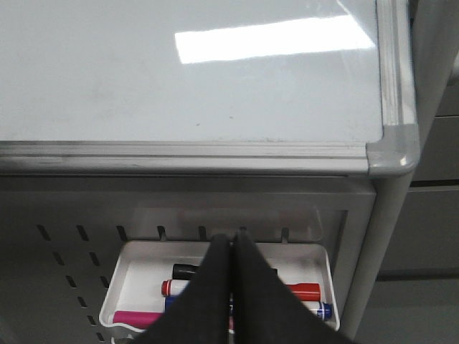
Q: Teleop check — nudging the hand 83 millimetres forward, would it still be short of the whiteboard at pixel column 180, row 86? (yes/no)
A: Yes
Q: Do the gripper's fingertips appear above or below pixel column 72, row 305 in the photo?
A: Above
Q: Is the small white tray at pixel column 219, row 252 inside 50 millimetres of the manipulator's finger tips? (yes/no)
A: Yes
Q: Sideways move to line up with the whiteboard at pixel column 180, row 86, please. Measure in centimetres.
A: Left by 3.4 centimetres
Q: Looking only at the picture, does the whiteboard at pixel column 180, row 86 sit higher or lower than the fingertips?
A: Higher
